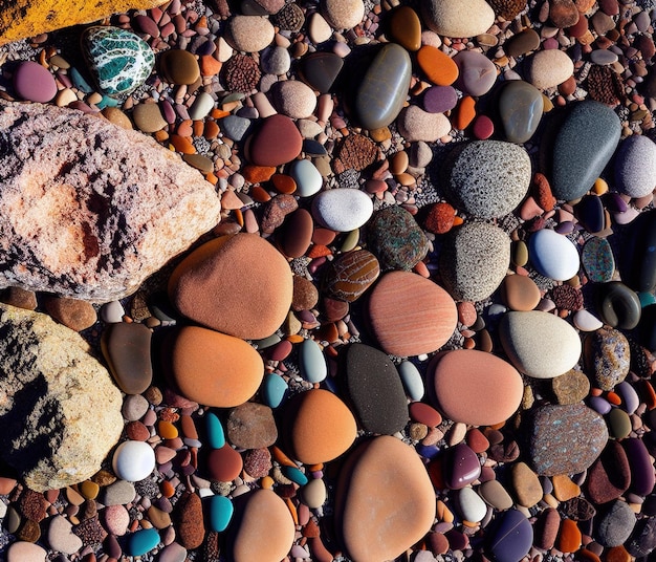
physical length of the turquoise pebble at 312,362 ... 2.1 centimetres
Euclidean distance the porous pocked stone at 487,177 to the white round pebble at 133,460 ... 21.8 centimetres
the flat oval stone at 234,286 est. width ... 5.8 centimetres
